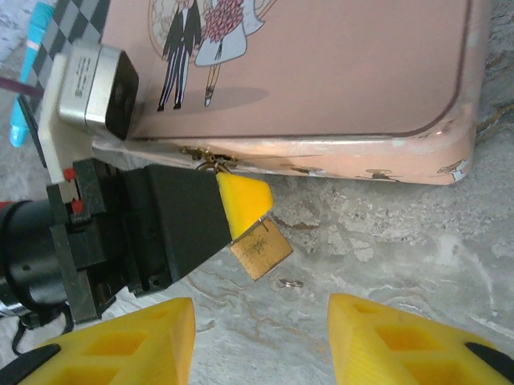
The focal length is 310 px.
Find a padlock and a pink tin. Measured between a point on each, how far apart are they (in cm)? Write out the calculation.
Padlock: pixel (261, 249), depth ≈ 17.8 cm
Pink tin: pixel (321, 72), depth ≈ 12.5 cm
Offset in the image plane ≈ 8.4 cm
Depth offset = 17.8 - 12.5 = 5.3 cm
Total distance = √(offset in the image plane² + depth offset²) = √(8.4² + 5.3²) = 9.9 cm
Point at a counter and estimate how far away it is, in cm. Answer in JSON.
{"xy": [418, 257], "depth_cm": 17.7}
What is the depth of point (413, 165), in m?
0.122
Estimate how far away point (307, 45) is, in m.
0.131
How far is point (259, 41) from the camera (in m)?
0.146
